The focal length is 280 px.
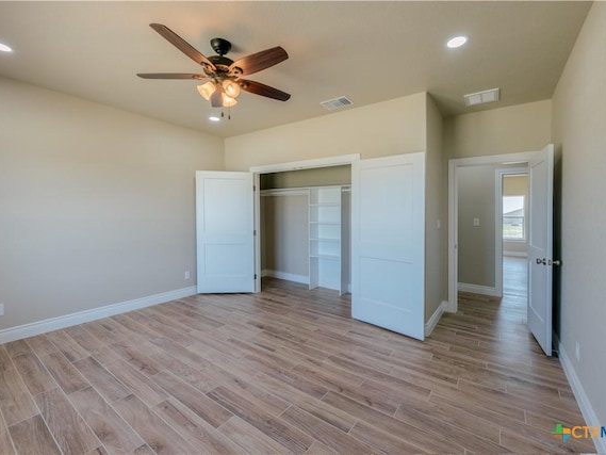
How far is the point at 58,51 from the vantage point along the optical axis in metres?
2.40

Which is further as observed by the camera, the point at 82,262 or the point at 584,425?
the point at 82,262

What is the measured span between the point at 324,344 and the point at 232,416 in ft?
4.15

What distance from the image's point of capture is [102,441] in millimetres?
1718

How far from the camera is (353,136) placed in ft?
12.0

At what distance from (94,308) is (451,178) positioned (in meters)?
5.15

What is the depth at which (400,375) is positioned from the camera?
7.89ft

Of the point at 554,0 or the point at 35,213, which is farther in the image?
the point at 35,213

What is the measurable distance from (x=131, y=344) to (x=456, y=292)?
13.7 feet

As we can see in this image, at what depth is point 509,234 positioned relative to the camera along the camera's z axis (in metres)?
8.88

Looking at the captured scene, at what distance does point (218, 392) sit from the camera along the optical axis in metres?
2.19

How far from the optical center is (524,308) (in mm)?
4056

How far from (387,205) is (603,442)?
2.35 metres

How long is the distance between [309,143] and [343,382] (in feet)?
10.2

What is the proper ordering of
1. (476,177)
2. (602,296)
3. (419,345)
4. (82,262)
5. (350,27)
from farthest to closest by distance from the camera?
(476,177), (82,262), (419,345), (350,27), (602,296)

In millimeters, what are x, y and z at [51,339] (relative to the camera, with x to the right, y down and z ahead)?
(-2791, 1242, 3064)

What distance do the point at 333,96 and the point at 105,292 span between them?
3895mm

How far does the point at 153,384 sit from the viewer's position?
7.50 ft

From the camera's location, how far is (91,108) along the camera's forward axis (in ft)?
11.5

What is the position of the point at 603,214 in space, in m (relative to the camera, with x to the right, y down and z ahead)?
(1.81, -0.08, 1.67)

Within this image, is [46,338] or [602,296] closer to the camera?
[602,296]

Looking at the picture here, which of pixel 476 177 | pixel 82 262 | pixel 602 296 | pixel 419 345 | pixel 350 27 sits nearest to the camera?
pixel 602 296

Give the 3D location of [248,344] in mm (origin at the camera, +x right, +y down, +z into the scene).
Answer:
(-583, 1260, 2970)
